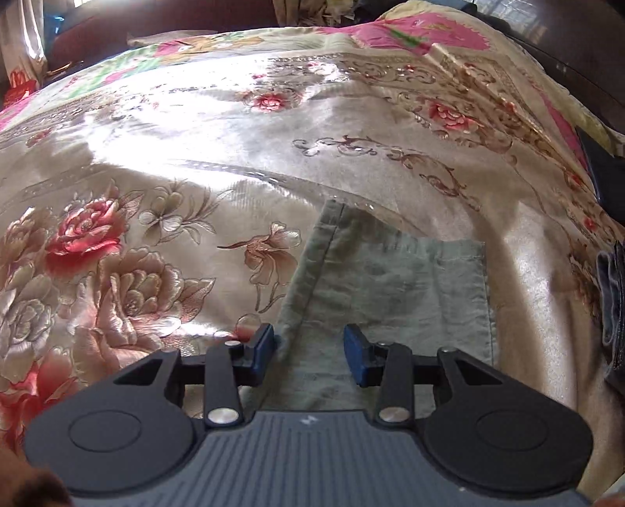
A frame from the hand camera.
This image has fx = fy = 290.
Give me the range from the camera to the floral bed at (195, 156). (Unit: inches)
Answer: 10.5 in
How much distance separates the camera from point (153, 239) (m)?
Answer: 0.198 m
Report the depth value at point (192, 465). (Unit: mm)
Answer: 40 mm
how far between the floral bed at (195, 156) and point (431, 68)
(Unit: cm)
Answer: 47.5 cm
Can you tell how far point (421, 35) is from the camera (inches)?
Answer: 18.9 in
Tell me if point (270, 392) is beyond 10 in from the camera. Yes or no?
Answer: No
